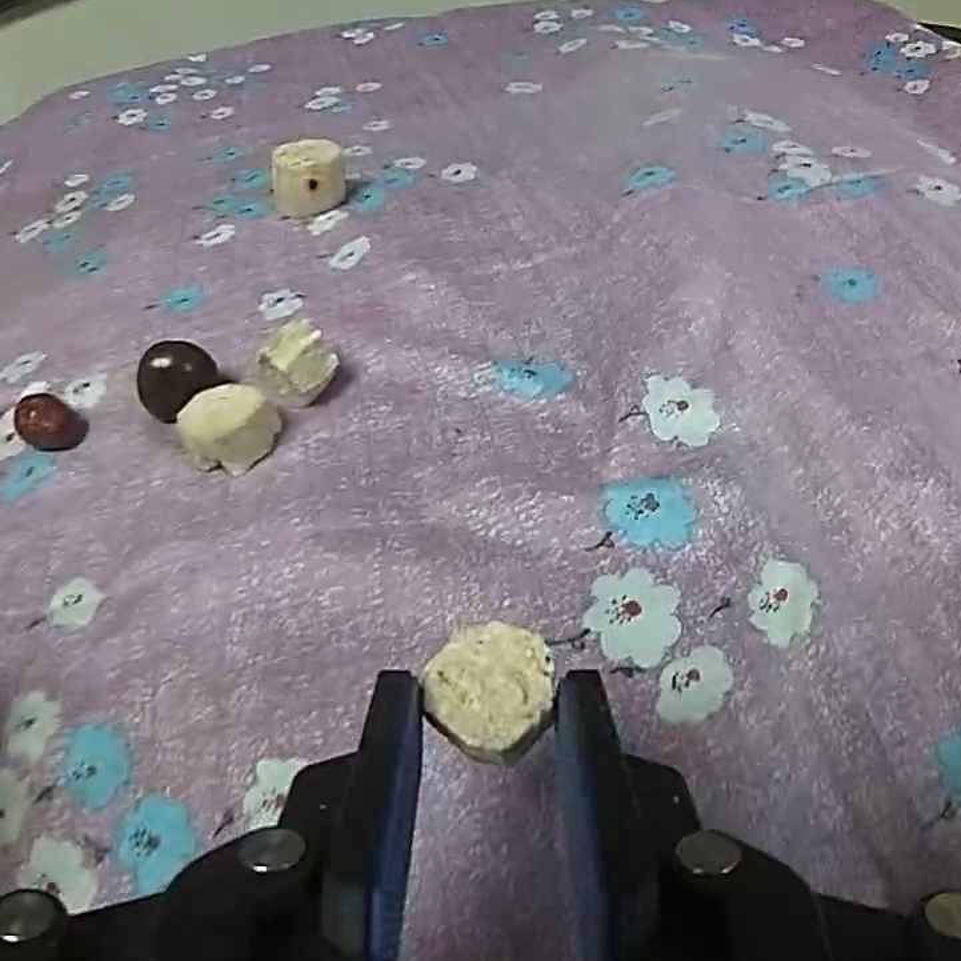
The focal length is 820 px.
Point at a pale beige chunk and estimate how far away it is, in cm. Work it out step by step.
Pixel: (488, 688)
Edges: (447, 740), (540, 636)
Apparent size = sqrt((540 - 447)**2 + (740 - 636)**2) = 140 px
Physical size ~ 2.0 cm
Distance = focal length * physical size / apparent size = 820 * 2.0 / 140 = 11.7 cm
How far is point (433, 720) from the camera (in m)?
0.115
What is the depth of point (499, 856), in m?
0.139
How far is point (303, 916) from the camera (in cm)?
6.9
